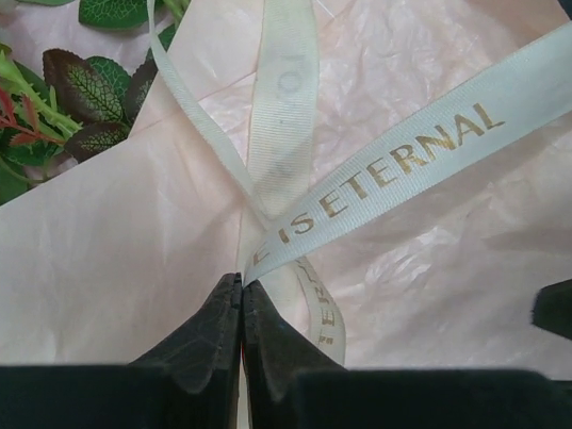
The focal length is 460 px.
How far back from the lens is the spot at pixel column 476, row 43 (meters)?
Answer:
approx. 0.187 meters
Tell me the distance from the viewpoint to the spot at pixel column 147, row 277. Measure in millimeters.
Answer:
approx. 163 millimeters
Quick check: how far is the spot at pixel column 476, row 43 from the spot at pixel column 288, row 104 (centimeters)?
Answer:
approx. 7.7 centimeters
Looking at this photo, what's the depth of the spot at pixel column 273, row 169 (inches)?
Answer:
approx. 7.3 inches
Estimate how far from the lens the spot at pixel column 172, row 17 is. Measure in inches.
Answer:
approx. 7.6 inches
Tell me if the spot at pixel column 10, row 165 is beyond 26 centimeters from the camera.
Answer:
no
